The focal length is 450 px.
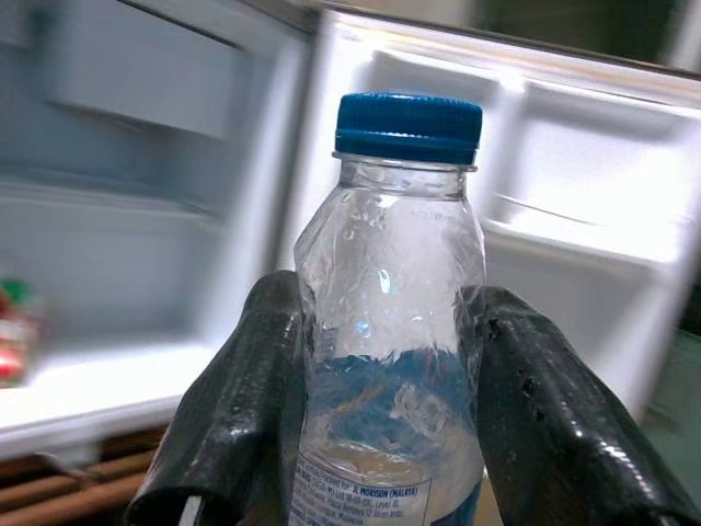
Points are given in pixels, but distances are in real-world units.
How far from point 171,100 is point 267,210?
0.520 ft

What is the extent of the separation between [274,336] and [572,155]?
0.39 meters

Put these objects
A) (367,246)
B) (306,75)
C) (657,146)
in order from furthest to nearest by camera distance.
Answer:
1. (306,75)
2. (657,146)
3. (367,246)

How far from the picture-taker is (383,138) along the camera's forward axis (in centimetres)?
7.6

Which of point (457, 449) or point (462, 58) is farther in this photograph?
point (462, 58)

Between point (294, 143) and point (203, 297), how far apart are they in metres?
0.24

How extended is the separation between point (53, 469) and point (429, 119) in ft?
1.63

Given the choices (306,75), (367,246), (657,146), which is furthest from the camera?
(306,75)

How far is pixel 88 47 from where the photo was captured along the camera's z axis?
42.4cm

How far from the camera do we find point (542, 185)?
39.5 cm

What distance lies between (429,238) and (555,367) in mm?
31

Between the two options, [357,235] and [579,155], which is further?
[579,155]

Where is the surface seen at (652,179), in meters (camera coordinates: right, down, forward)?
(0.256, -0.067, 0.375)

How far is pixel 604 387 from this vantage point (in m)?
0.06

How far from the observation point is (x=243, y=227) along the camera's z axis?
51.6 centimetres

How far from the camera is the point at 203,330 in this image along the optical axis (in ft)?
1.88

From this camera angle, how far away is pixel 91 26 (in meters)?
0.42

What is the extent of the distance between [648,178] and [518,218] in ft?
0.37

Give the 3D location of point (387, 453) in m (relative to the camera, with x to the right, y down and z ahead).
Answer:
(0.007, 0.038, 0.086)

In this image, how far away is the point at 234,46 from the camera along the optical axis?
496 millimetres

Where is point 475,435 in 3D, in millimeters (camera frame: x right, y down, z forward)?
(25, 36, 89)

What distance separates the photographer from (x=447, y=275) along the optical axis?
8.4 cm
